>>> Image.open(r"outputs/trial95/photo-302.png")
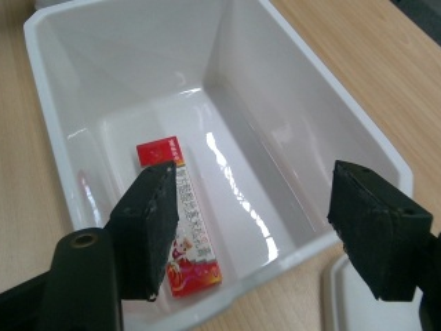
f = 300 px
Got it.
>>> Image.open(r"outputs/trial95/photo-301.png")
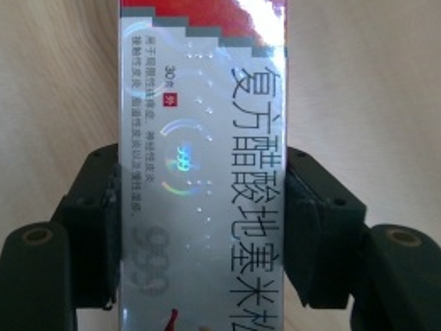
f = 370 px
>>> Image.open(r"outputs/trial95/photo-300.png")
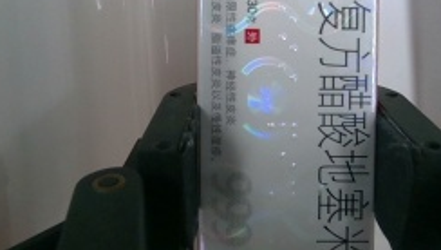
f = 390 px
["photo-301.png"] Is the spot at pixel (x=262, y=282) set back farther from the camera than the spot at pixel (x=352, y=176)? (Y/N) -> N
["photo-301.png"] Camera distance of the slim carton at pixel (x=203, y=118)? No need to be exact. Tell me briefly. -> It's about 8 centimetres away.
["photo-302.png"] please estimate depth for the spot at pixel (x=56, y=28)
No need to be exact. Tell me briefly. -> 23 centimetres, roughly.
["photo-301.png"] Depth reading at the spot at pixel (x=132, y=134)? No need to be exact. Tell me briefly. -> The spot at pixel (x=132, y=134) sits about 8 centimetres away.
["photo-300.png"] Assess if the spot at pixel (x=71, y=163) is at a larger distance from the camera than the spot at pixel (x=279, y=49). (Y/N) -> Y
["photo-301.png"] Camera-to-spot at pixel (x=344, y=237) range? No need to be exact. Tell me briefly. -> 8 centimetres.
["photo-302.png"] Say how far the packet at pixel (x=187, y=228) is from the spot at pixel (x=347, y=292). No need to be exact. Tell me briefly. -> About 14 centimetres.
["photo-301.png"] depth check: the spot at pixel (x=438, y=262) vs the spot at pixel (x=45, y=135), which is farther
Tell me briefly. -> I'd go with the spot at pixel (x=45, y=135).
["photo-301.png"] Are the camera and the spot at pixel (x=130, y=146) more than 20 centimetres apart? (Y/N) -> N
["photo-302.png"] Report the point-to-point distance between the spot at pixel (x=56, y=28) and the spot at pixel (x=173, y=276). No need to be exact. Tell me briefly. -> About 21 centimetres apart.
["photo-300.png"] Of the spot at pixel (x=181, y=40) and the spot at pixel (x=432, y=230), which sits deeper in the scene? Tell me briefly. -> The spot at pixel (x=181, y=40) is further away.
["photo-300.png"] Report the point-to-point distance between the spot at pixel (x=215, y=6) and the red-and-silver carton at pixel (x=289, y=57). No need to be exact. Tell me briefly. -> About 2 centimetres, straight-line.
